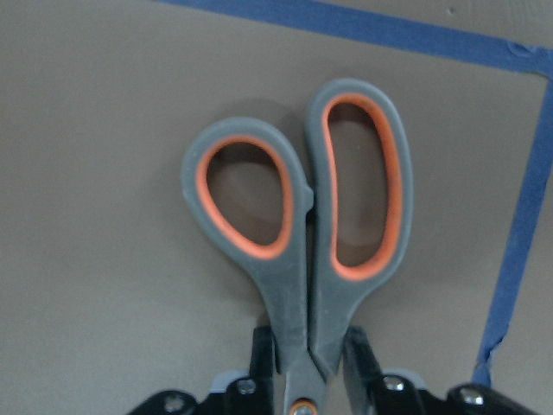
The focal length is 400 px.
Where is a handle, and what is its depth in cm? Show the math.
Position in the image: (342, 285)
Endpoints: (316, 226), (410, 225)
Size in pixels = √((410 − 316)² + (226 − 225)²) = 94 px
True size ≈ 3.5 cm
Depth = focal length × true size / size in pixels = 400 × 3.5 / 94 = 14.9 cm
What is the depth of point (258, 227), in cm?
14.5
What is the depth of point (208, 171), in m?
0.141
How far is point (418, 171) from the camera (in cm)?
14.8
